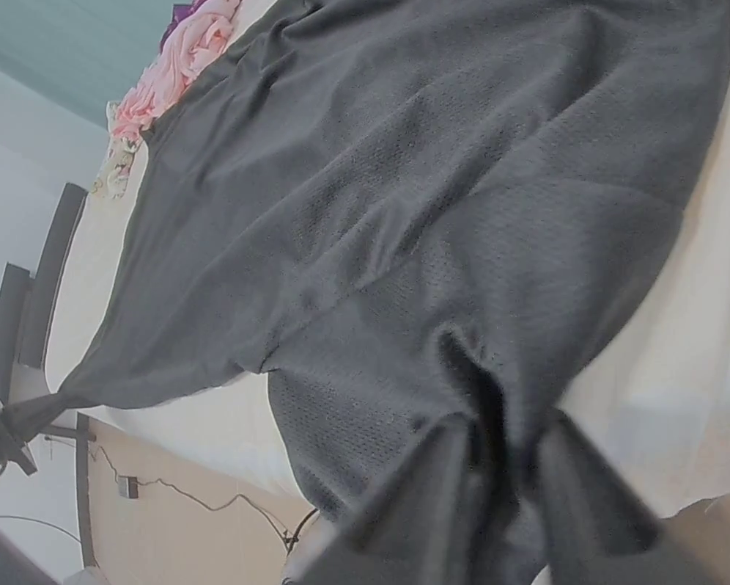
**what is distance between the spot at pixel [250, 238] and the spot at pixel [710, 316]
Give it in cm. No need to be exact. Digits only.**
21

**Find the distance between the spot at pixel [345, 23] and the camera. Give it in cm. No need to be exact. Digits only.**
22

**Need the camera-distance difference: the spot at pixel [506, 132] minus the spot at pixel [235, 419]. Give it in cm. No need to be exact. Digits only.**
-10

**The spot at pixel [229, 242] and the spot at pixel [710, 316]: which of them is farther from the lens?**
spot at pixel [229, 242]

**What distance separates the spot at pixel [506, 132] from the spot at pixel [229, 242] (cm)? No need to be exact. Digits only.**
19

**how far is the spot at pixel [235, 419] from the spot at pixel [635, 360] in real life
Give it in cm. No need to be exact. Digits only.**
19

